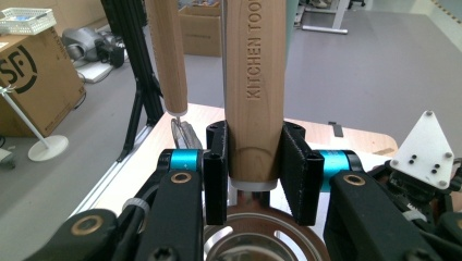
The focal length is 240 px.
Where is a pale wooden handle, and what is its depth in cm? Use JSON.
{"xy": [255, 16], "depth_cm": 8.7}
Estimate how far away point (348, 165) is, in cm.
7.7
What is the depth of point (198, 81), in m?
1.839
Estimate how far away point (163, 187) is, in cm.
6.5
